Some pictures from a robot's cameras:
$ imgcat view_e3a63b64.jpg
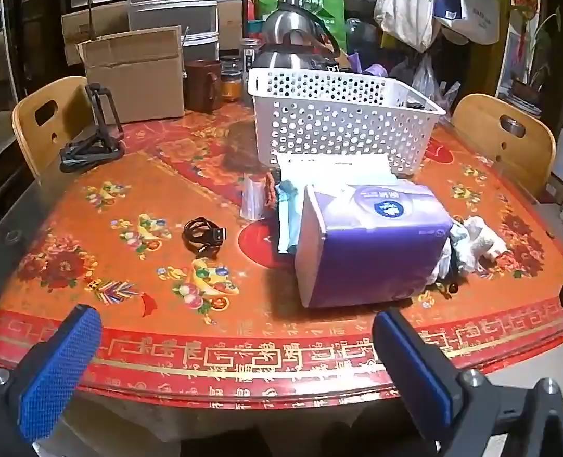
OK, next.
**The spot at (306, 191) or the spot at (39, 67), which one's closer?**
Going with the spot at (306, 191).

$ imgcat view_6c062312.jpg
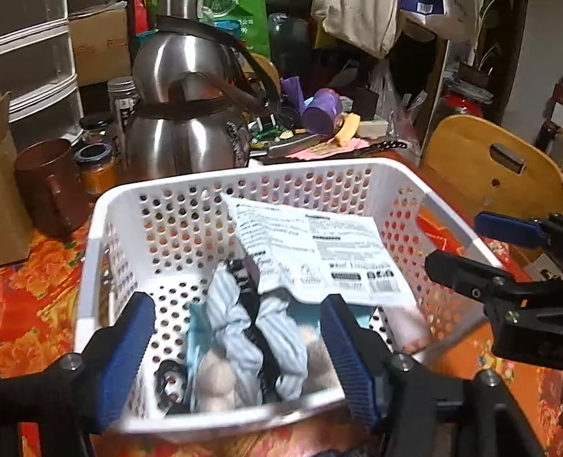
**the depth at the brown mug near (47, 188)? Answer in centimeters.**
The depth is 30.2 centimeters.

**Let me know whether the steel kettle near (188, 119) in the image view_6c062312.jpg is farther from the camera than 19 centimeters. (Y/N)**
Y

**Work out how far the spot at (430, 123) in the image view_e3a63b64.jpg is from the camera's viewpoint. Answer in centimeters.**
42.7 centimeters or so.

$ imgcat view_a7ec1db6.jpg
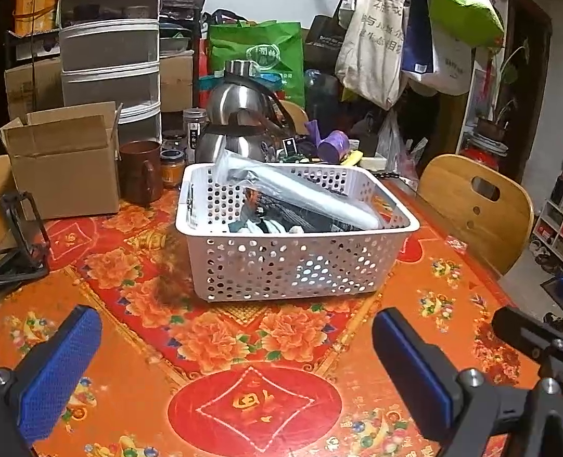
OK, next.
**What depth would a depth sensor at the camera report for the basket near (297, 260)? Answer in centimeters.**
Close to 36.4 centimeters.

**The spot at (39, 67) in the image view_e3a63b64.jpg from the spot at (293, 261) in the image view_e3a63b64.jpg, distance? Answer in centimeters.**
Roughly 122.8 centimeters.

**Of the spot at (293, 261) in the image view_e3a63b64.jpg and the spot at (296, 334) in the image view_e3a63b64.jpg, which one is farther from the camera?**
The spot at (293, 261) in the image view_e3a63b64.jpg.

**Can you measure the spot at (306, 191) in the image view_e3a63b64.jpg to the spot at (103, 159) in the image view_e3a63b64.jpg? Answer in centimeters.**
Close to 37.8 centimeters.

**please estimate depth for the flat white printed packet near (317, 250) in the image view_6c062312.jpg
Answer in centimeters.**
Roughly 23.8 centimeters.

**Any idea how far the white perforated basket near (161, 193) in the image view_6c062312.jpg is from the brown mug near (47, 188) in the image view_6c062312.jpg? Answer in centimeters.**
17.5 centimeters

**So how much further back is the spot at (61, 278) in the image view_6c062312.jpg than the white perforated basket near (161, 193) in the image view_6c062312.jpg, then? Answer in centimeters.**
I'd say 4.5 centimeters.

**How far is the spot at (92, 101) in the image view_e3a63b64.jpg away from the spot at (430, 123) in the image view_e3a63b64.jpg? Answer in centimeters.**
I'd say 51.8 centimeters.

